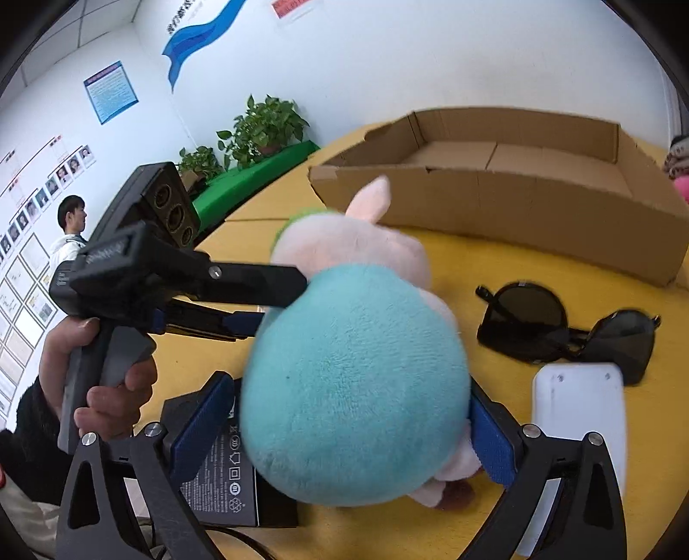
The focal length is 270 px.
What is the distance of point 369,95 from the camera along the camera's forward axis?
0.877 meters

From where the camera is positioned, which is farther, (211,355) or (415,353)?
(211,355)

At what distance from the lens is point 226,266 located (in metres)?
0.101

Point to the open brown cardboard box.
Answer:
(516, 189)

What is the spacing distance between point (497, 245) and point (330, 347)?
210mm

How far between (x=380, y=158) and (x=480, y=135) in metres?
0.217

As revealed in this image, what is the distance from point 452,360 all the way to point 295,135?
141.9 cm

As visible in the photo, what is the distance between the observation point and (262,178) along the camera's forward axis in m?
1.098

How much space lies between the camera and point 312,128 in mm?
1171

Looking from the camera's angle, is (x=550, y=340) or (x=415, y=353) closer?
(x=415, y=353)

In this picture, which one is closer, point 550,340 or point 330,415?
point 330,415

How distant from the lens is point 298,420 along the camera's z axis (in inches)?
3.09

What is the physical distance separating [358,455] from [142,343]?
0.424ft

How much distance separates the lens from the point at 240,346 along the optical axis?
252mm

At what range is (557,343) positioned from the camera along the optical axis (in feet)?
0.401

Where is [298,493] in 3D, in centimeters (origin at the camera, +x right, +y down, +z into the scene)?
(-1.5, 7.2, 7.7)

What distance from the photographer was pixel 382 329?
8.9 cm

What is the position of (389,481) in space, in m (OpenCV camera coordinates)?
(0.017, 0.064, 0.075)
